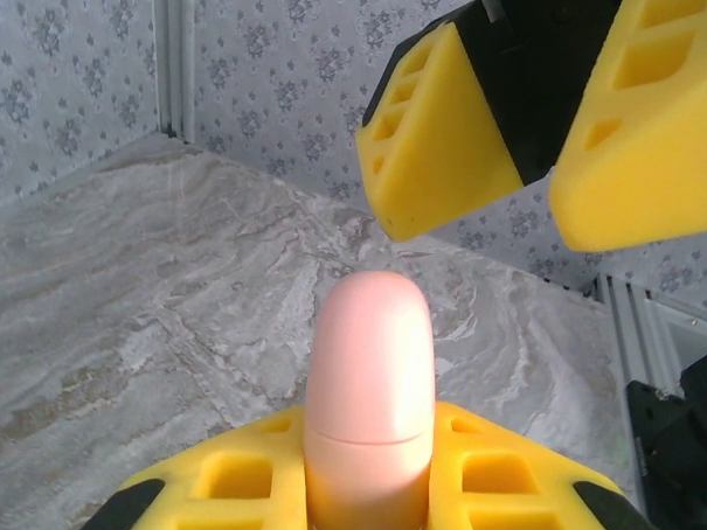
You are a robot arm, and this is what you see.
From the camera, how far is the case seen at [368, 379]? Approximately 66 millimeters
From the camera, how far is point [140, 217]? Approximately 554 millimeters
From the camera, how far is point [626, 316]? Approximately 623 millimeters
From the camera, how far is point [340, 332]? Approximately 69 millimeters
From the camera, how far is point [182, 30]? Approximately 688 millimeters
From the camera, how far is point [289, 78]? Approximately 685 millimeters
